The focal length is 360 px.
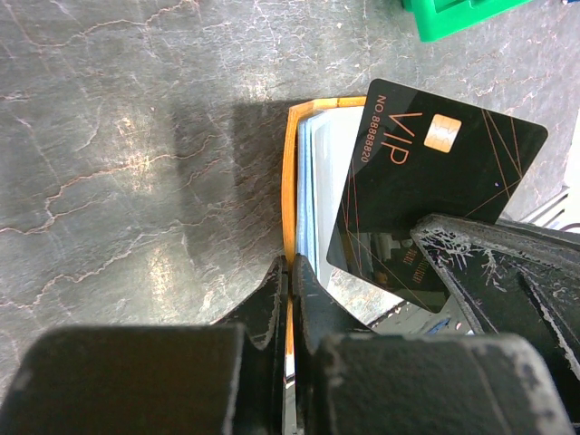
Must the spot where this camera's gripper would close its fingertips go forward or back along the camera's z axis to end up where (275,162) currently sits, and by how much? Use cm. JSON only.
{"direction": "forward", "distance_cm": 4.1}

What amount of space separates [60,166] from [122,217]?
0.03 meters

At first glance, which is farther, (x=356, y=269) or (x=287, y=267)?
(x=356, y=269)

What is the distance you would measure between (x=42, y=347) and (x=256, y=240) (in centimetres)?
16.2

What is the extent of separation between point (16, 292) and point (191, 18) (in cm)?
12.4

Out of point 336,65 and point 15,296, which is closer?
point 15,296

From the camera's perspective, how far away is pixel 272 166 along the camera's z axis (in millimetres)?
190

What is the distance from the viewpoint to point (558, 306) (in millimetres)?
110

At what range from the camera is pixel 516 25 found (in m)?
0.35

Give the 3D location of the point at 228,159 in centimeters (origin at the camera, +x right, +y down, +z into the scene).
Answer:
(-3.2, -2.9, 17.1)

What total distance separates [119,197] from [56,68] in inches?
1.94

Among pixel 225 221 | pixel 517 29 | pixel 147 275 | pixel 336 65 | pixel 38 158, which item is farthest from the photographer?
pixel 517 29

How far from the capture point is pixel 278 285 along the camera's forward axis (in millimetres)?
108

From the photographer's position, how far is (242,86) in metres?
0.17

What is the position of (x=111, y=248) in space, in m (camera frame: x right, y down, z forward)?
(-0.076, 0.012, 0.145)

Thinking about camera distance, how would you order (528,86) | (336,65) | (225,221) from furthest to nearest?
(528,86) → (336,65) → (225,221)

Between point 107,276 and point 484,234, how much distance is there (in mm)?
146

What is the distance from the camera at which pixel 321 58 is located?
0.19 meters

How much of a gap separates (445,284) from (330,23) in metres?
0.15

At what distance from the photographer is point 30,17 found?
112 millimetres

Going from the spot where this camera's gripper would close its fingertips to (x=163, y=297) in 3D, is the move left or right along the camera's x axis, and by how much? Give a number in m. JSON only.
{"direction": "left", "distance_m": 0.060}

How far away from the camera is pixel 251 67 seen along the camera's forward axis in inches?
6.59

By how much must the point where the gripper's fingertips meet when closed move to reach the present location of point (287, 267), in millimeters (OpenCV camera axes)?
(-1, -2, -18)

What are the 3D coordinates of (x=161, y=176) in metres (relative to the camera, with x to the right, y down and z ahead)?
(-0.057, -0.018, 0.152)

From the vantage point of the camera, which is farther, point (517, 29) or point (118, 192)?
point (517, 29)

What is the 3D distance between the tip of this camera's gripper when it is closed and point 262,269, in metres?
0.06

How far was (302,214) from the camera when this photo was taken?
5.40 inches
